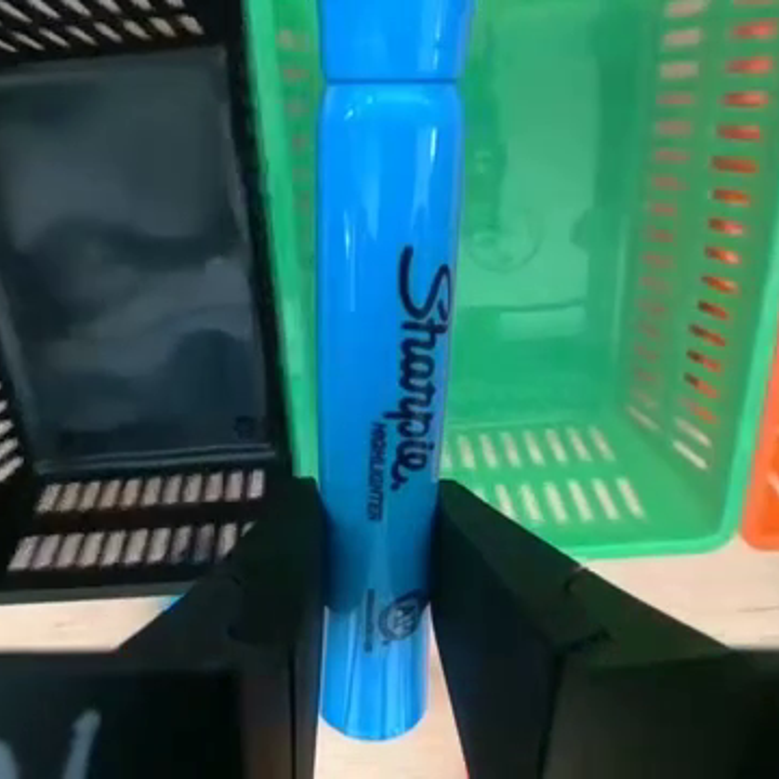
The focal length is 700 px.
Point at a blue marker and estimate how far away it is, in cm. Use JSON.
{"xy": [392, 40], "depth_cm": 7.0}
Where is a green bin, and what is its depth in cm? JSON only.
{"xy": [643, 98], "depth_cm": 18.9}
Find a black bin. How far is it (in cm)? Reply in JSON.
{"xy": [9, 139], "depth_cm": 19.6}
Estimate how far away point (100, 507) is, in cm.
22.6
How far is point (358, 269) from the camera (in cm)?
7.8
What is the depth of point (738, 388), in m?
0.169
